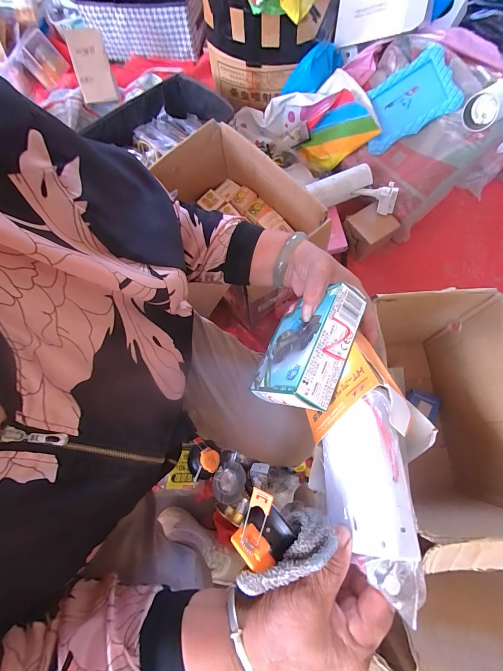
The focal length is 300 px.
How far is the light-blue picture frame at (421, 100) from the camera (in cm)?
78.0
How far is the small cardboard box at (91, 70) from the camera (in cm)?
88.8
